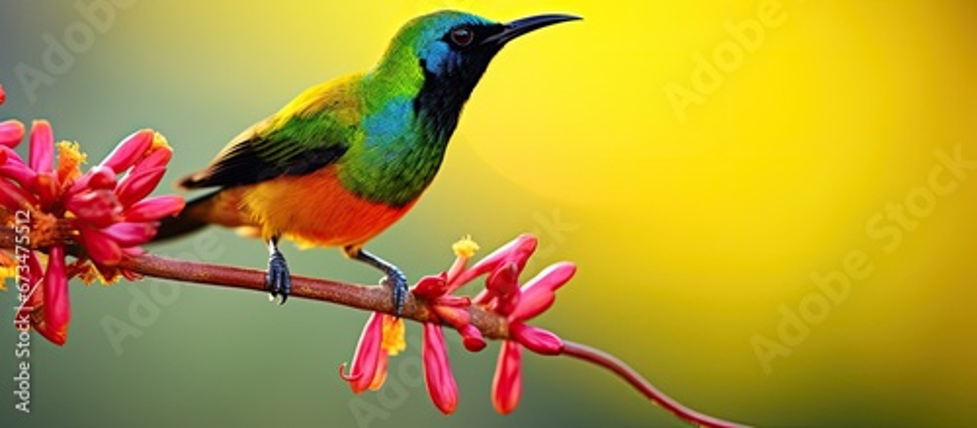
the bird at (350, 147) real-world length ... 0.105 m
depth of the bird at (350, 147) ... 0.427 m
